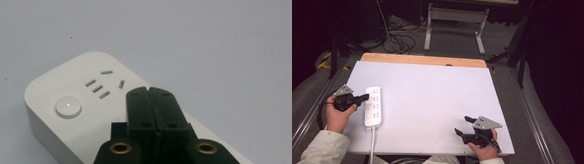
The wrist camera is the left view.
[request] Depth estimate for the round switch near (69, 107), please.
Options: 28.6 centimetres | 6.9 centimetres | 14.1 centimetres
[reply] 14.1 centimetres
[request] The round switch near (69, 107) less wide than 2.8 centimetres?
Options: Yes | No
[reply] Yes
